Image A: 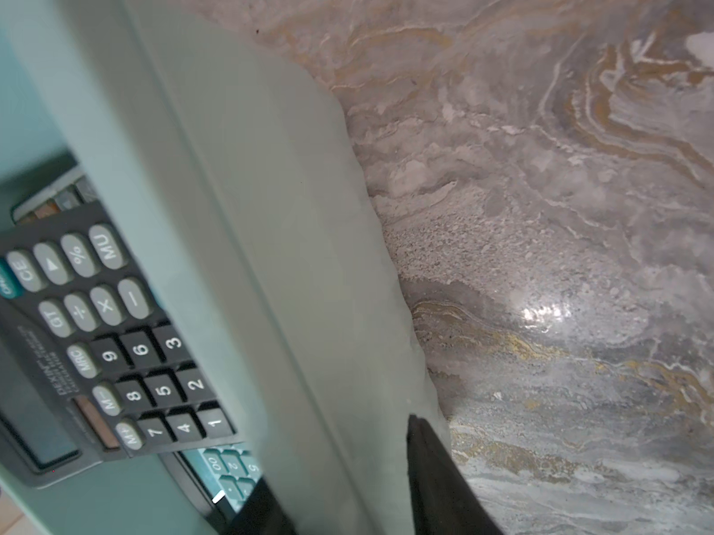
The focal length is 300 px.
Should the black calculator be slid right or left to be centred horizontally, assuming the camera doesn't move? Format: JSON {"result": "right"}
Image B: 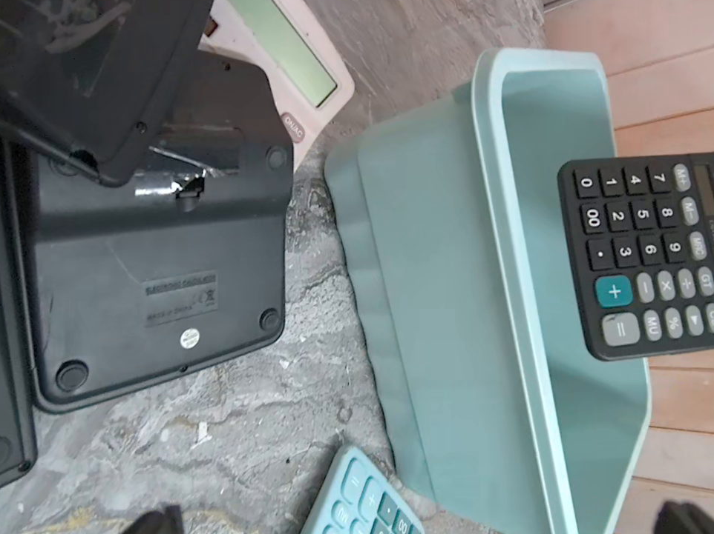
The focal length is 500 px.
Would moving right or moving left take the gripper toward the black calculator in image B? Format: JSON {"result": "right"}
